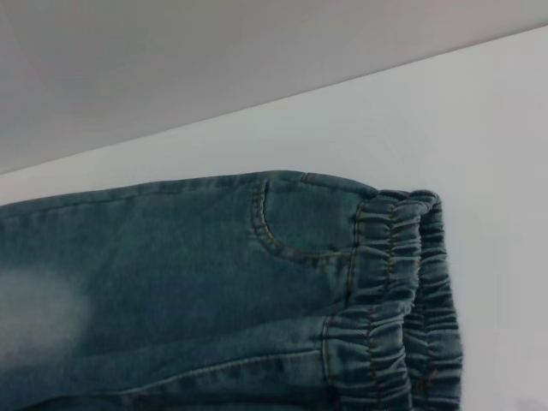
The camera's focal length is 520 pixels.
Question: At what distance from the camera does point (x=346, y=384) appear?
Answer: About 10.8in.

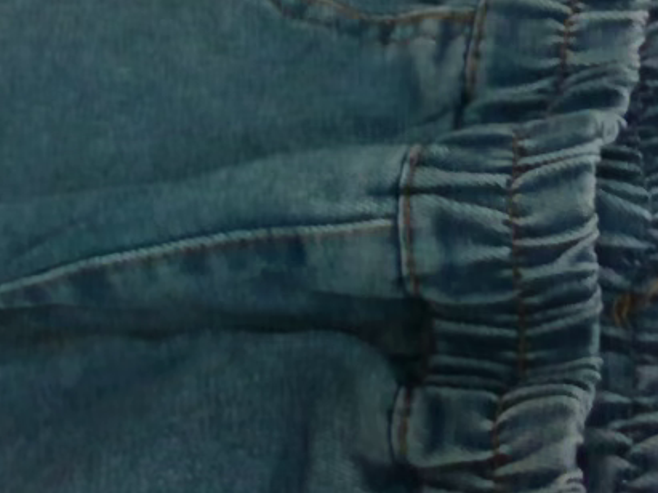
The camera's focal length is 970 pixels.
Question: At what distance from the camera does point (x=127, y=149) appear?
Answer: About 11.2in.

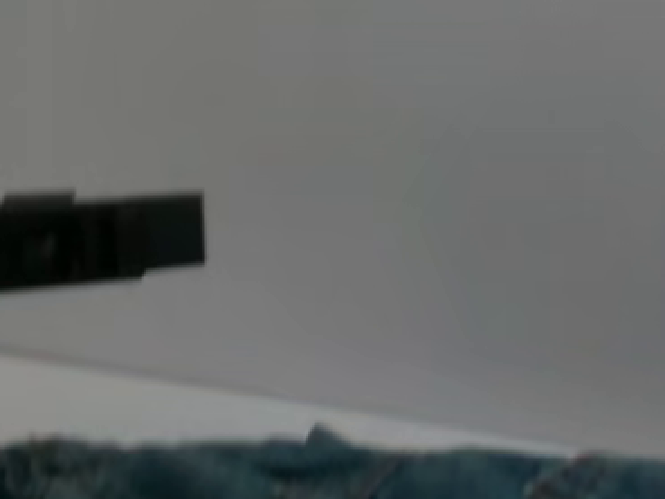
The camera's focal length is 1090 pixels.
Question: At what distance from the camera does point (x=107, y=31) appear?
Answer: About 20.0in.

